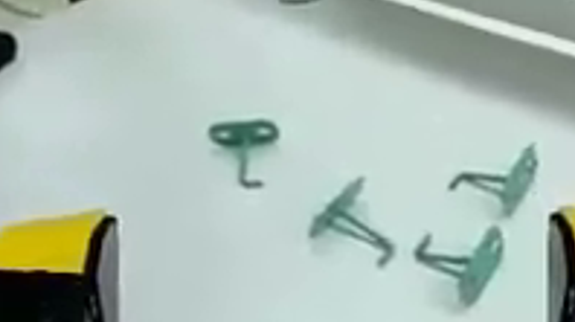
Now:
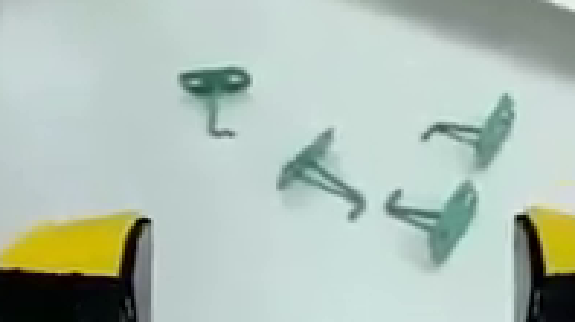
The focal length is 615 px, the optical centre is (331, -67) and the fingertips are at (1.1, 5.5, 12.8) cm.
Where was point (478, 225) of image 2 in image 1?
[505, 269]
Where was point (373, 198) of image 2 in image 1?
[402, 245]
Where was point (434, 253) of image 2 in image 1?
[463, 297]
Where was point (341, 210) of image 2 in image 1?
[370, 257]
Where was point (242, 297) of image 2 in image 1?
out of view
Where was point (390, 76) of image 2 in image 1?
[417, 129]
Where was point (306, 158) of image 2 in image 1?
[336, 207]
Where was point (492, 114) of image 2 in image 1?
[516, 163]
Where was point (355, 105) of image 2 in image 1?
[383, 157]
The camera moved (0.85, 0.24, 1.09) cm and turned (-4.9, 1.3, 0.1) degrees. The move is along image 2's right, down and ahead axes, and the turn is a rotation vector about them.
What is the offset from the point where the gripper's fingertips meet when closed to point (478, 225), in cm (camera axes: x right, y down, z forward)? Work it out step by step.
In image 1: (505, 269)
Lens distortion: too large to triangulate
Depth ~ 26.2 cm
Right of the camera ~ 7.0 cm
Down from the camera ~ 13.9 cm
From the fingertips = (right, down, depth) - fingertips = (7.0, 13.9, 26.2) - (1.1, 5.5, 12.8) = (5.9, 8.4, 13.4) cm
Between the fingers? no
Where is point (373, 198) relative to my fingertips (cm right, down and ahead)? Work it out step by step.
In image 1: (402, 245)
Lens distortion: too large to triangulate
Depth ~ 28.7 cm
Right of the camera ~ 2.1 cm
Down from the camera ~ 13.3 cm
From the fingertips = (right, down, depth) - fingertips = (2.1, 13.3, 28.7) - (1.1, 5.5, 12.8) = (1.0, 7.8, 15.9) cm
Between the fingers? no
